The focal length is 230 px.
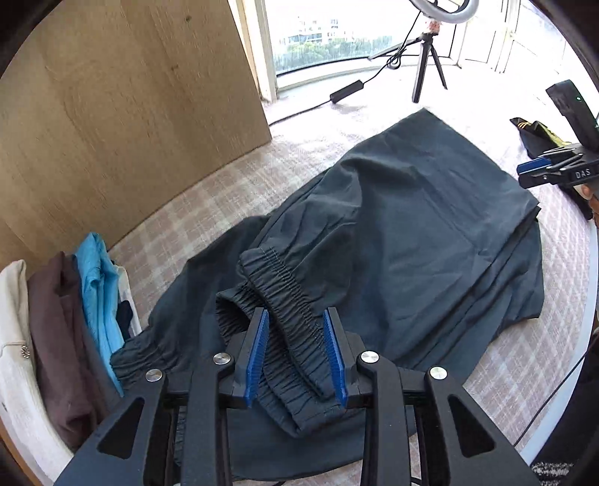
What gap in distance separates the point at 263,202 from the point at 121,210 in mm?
170

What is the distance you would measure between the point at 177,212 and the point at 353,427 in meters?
0.254

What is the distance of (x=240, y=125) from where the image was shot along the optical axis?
0.240 metres

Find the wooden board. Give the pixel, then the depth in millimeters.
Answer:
(124, 112), 147 millimeters

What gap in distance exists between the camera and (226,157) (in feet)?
0.837

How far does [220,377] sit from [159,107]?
9.62 inches

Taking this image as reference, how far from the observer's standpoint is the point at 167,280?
0.185 m

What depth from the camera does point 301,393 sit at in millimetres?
129

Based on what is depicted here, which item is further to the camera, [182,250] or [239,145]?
[239,145]

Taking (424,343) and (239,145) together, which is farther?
(239,145)

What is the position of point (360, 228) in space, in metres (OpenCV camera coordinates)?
(0.051, -0.019, 0.177)

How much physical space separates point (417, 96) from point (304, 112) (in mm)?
232

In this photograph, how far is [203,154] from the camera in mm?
237

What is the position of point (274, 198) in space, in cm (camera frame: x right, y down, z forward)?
(-2.0, -5.3, 21.5)

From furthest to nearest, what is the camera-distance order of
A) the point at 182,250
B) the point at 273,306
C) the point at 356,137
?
the point at 356,137 → the point at 182,250 → the point at 273,306

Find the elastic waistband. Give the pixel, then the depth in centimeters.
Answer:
(288, 299), 14.1 centimeters

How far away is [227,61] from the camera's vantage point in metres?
0.177

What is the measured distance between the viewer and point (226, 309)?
146 mm

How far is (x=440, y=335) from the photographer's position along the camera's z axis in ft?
0.494
